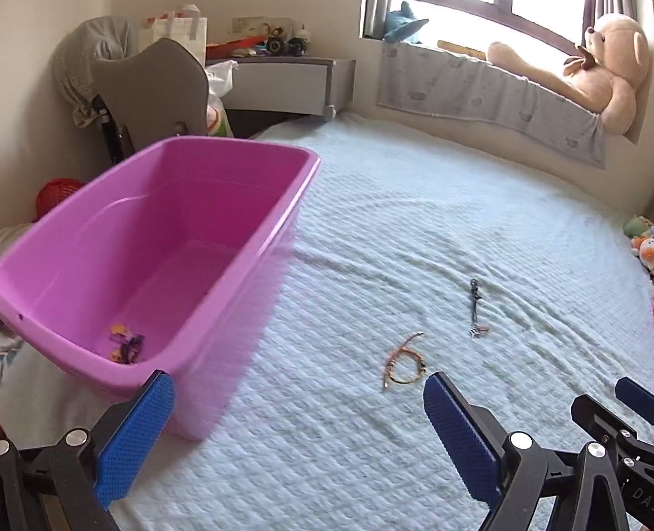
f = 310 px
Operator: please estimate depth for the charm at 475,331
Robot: Looks like 42.0 cm.
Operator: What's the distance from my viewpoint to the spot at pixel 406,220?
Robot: Depth: 62.6 cm.
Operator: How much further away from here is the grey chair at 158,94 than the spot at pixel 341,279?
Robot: The grey chair at 158,94 is 21.9 cm farther back.
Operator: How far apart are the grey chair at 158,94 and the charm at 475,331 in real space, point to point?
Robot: Roughly 94.9 cm.
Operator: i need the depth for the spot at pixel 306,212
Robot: 60.8 cm from the camera.
